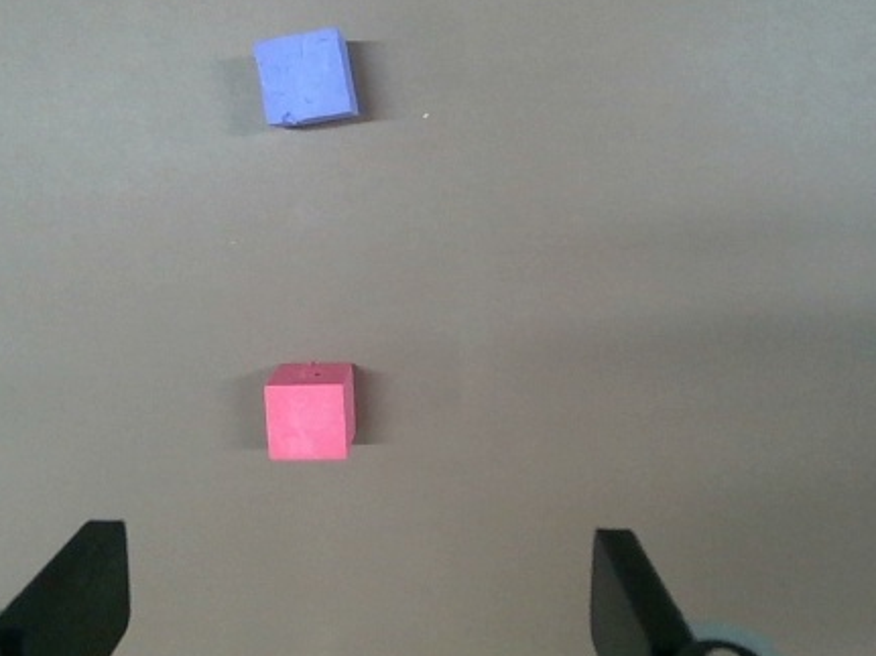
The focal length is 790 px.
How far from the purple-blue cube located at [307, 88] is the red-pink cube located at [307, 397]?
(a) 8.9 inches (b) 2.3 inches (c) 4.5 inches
a
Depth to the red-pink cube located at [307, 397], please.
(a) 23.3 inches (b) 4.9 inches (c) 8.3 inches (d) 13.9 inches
a
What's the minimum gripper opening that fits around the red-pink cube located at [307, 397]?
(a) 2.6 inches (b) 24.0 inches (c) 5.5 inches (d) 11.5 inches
a
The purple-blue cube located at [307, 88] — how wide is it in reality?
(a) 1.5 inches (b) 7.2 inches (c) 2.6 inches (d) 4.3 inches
c
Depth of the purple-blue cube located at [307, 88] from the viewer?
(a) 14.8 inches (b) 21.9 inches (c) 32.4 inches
b
